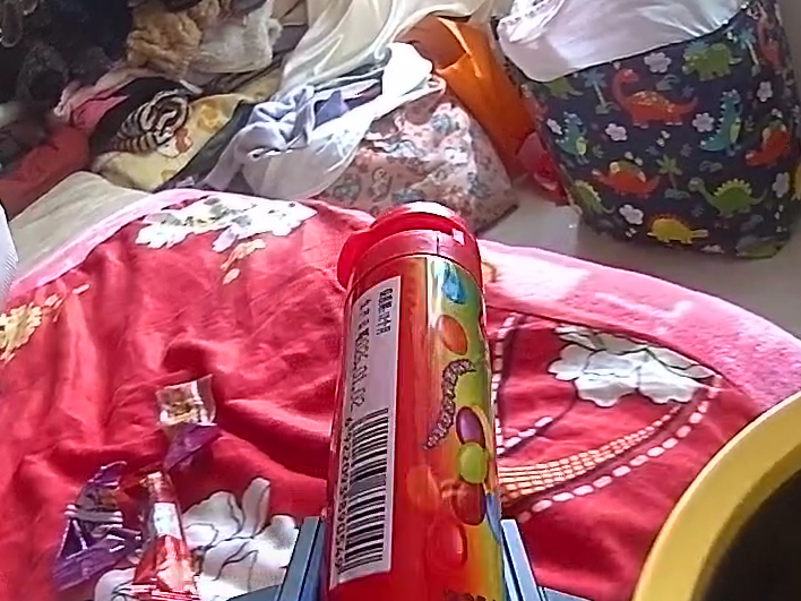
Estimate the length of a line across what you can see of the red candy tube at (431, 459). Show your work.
True size ≈ 2.5 cm
Endpoints: (333, 455), (493, 463)
Size in pixels = sqrt((493 - 333)^2 + (463 - 455)^2) = 160 px
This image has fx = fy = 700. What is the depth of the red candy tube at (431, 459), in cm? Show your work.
Depth = focal length * true size / size in pixels = 700 * 2.5 / 160 = 10.9 cm
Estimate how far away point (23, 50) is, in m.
1.49
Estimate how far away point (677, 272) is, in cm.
123.6
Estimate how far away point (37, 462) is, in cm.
39.8
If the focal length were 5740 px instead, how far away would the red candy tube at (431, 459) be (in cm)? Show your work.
Depth = focal length * true size / size in pixels = 5740 * 2.5 / 160 = 89.7 cm
